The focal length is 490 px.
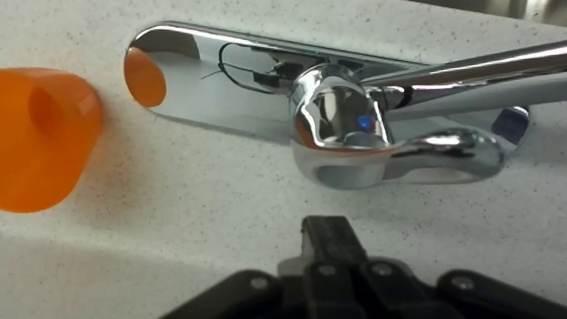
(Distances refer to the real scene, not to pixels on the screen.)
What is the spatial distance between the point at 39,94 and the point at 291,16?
0.171 meters

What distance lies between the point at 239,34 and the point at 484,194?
19.9 centimetres

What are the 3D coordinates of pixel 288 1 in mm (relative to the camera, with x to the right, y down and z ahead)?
(2, -95, 303)

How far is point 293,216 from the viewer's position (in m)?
0.351

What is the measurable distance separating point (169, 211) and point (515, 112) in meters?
0.239

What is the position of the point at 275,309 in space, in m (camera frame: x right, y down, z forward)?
(-0.002, 0.037, 0.118)

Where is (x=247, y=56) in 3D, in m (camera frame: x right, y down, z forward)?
(-0.023, -0.063, 0.305)

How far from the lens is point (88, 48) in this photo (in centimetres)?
30.6

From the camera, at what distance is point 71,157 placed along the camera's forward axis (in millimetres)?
260

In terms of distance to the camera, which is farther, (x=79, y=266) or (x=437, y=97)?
(x=79, y=266)

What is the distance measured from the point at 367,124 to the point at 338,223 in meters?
0.069

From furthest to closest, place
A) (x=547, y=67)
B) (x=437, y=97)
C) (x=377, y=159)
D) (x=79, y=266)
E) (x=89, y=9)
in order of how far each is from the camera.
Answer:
(x=79, y=266) → (x=89, y=9) → (x=437, y=97) → (x=547, y=67) → (x=377, y=159)

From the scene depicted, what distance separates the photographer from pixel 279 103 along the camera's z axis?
31.6 centimetres

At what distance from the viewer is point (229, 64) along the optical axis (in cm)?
30.7

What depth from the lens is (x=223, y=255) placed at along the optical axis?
35.9cm

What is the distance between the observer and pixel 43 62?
0.308m

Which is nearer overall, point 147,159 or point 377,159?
point 377,159

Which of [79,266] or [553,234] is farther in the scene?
[553,234]

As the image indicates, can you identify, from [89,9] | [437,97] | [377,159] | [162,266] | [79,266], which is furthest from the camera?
[162,266]

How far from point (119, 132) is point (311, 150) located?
0.164 m

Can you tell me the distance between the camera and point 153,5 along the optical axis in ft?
0.984

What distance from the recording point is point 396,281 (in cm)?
12.5

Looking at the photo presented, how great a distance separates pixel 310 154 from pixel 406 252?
0.590 feet
